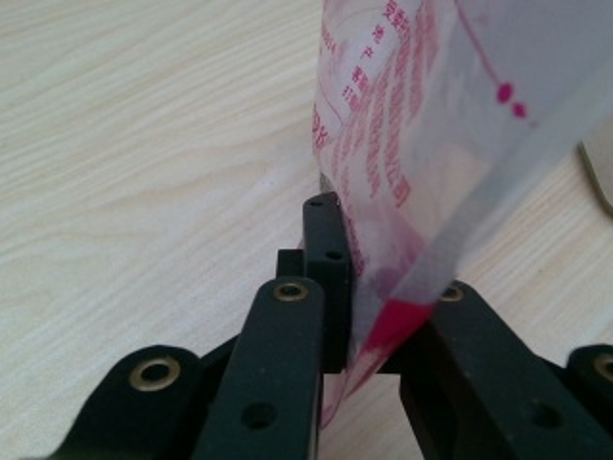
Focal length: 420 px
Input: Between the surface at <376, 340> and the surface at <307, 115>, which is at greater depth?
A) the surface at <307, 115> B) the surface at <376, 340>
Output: A
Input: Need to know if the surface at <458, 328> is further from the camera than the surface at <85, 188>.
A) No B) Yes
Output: A
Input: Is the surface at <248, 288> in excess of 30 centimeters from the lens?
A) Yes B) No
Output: B
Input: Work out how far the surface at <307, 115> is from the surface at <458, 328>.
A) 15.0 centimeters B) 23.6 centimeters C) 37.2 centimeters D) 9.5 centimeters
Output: A
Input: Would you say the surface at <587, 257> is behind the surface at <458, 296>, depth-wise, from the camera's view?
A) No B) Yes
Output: B
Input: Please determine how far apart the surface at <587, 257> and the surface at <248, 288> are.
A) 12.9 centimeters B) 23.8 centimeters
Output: A
